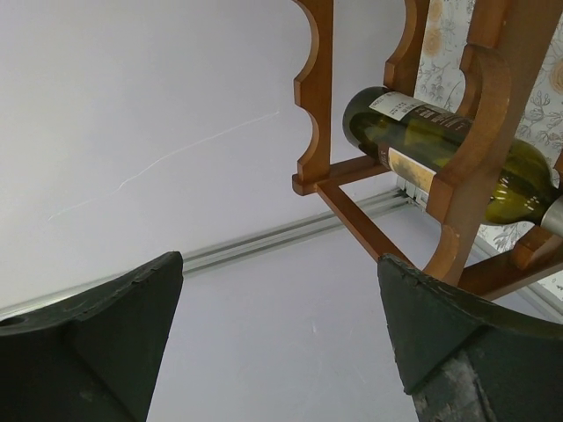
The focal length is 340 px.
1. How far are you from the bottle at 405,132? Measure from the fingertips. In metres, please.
0.237
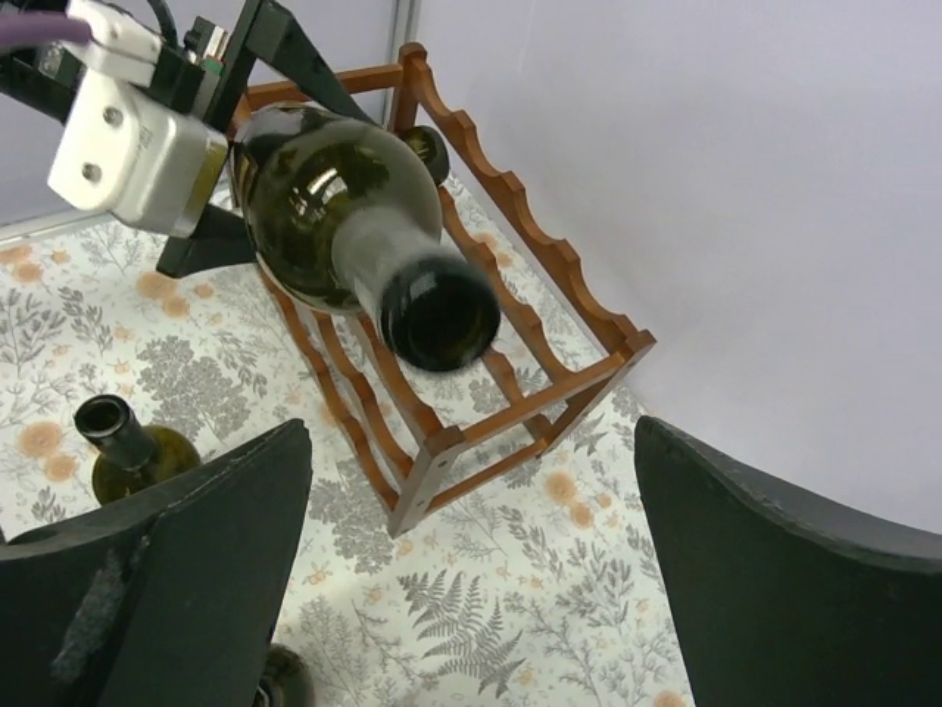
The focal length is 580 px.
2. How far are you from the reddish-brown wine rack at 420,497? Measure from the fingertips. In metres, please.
0.378
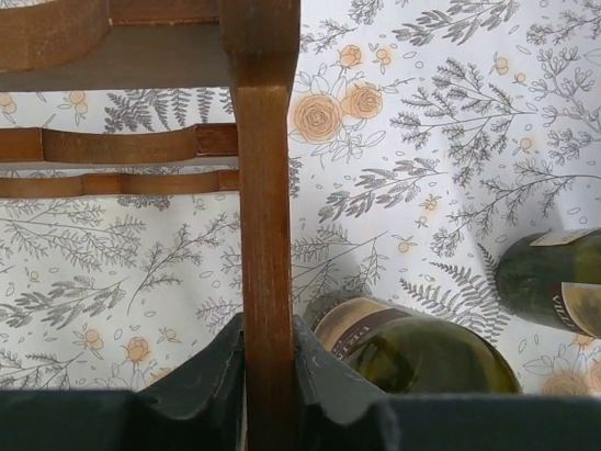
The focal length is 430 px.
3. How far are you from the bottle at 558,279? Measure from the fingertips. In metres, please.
0.224
